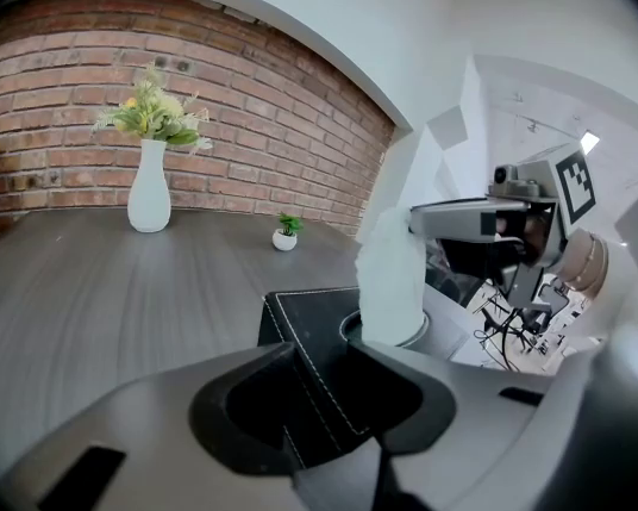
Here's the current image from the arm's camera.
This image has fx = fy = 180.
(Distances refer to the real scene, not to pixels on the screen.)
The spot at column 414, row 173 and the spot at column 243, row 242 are 1.029 m apart.
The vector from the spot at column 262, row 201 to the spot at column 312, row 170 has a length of 0.265 m.
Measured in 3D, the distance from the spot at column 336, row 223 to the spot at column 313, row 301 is 0.906 m.
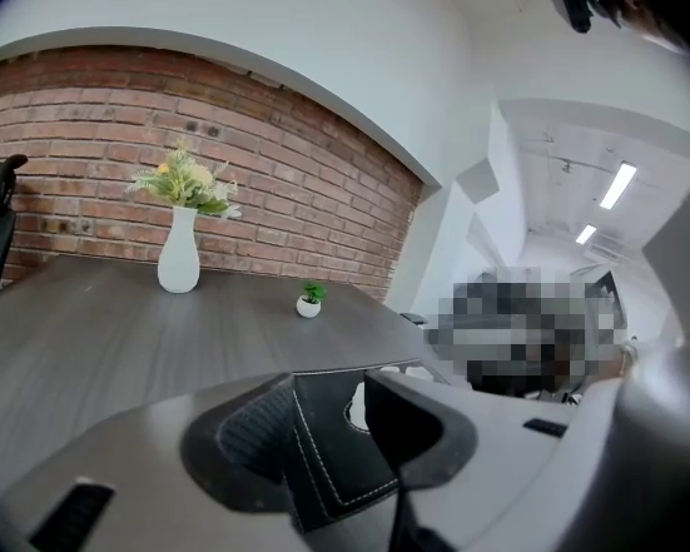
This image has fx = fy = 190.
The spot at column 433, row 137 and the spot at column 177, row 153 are 1.059 m apart.
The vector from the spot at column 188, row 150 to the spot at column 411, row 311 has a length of 1.249 m.
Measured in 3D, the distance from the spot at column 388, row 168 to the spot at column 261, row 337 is 0.938 m.
